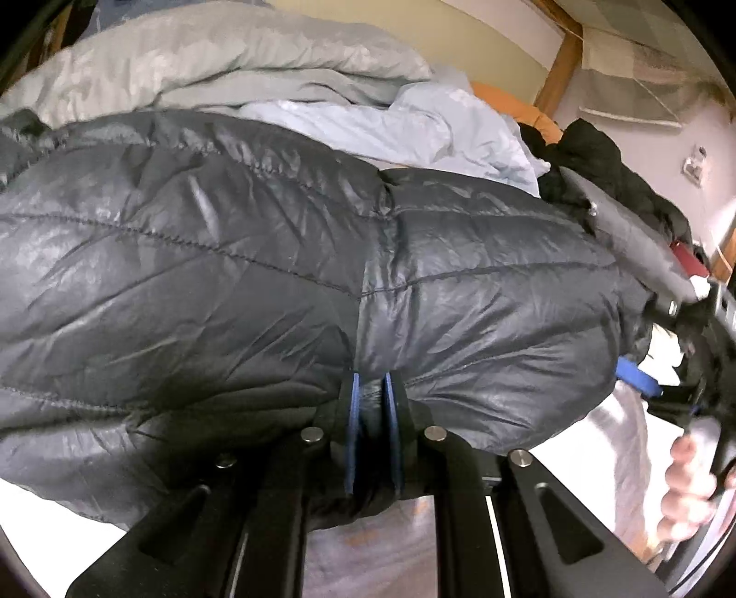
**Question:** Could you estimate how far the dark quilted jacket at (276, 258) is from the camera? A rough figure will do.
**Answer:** The depth is 0.12 m.

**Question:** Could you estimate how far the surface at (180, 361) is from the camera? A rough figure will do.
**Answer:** The depth is 0.09 m.

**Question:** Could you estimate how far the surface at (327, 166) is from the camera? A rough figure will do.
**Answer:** The depth is 0.16 m.

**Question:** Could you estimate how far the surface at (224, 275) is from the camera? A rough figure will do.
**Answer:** The depth is 0.11 m.

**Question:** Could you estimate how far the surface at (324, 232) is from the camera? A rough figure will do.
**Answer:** The depth is 0.14 m.

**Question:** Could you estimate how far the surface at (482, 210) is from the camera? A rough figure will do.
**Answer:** The depth is 0.17 m.

